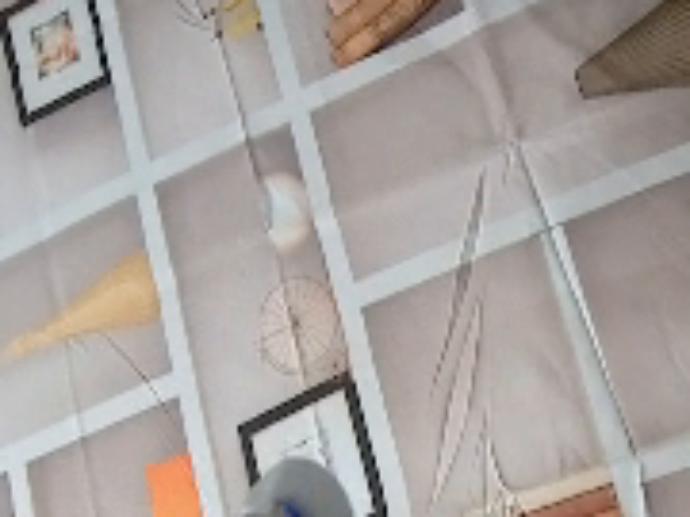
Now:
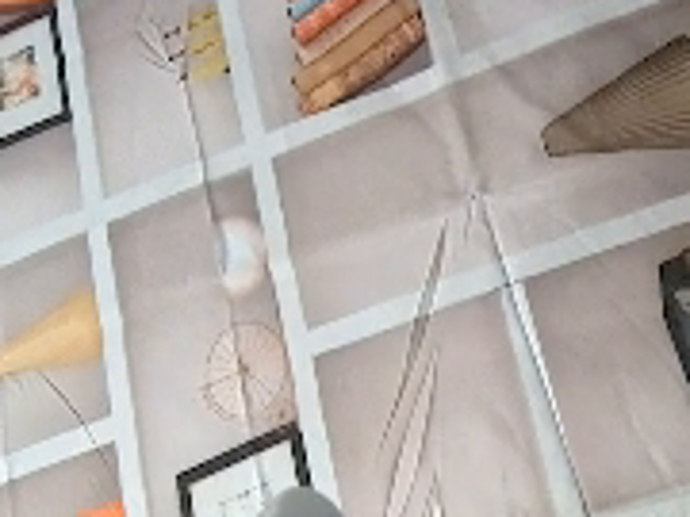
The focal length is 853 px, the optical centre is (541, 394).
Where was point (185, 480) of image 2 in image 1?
[247, 430]
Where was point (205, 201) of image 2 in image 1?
[247, 158]
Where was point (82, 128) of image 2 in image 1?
[123, 91]
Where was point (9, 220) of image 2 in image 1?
[60, 186]
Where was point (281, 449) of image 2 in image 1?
[336, 398]
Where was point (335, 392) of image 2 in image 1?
[384, 341]
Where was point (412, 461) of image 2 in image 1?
[462, 404]
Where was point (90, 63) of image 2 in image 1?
[125, 24]
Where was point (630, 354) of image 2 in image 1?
[670, 292]
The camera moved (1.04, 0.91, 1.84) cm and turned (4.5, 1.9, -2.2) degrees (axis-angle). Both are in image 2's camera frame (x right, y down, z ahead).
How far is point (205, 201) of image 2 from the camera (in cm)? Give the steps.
Same point in image 1: (247, 158)
Lens distortion: small, but non-square pixels can throw off triangulation
Depth by eye ≈ 64.5 cm
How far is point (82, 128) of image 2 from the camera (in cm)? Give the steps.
Same point in image 1: (123, 91)
Lens distortion: small, but non-square pixels can throw off triangulation
Depth by eye ≈ 68.7 cm
